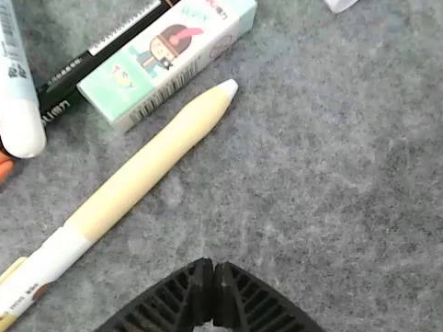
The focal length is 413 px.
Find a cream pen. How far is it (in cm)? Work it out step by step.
Location: (133, 181)
Edges: (72, 213), (98, 239)
Apparent size = √((98 − 72)² + (239 − 213)²) = 37 px
Actual size ≈ 1.1 cm
Depth = focal length × actual size / apparent size = 413 × 1.1 / 37 = 12.3 cm
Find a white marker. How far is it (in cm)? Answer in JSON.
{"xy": [4, 75], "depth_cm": 12.0}
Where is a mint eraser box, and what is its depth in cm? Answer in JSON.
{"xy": [170, 48], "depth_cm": 12.8}
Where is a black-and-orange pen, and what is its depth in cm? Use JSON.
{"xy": [106, 43], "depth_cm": 13.2}
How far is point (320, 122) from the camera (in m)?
0.143
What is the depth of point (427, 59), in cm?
14.8
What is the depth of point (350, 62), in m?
0.146
